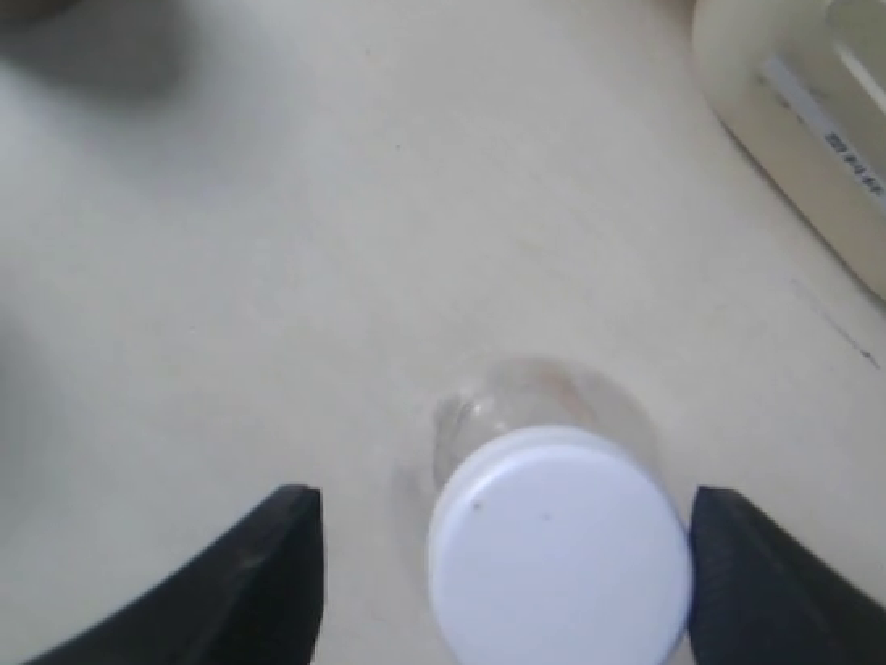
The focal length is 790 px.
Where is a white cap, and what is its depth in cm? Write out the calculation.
Pixel: (560, 588)
Opposite edges: (428, 569), (691, 569)
Span in the image = 691 - 428 = 263 px
Actual span ≈ 3.8 cm
Depth = focal length · actual span / span in the image = 790 · 3.8 / 263 = 11.4 cm
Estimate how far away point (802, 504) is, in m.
0.275
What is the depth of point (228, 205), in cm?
26.6
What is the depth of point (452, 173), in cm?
27.0
